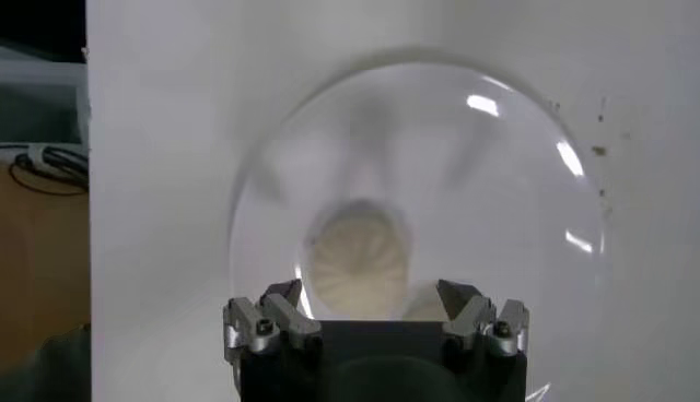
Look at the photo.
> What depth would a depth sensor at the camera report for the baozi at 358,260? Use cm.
30.3cm
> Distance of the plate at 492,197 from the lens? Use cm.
31.3cm
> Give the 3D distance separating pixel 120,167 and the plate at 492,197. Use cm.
31.2cm
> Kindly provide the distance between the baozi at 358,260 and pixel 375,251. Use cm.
1.7cm
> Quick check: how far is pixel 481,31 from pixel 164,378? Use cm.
40.1cm
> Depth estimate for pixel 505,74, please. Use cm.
31.4cm
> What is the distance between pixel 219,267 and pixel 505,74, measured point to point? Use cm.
29.7cm
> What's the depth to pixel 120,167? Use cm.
28.7cm
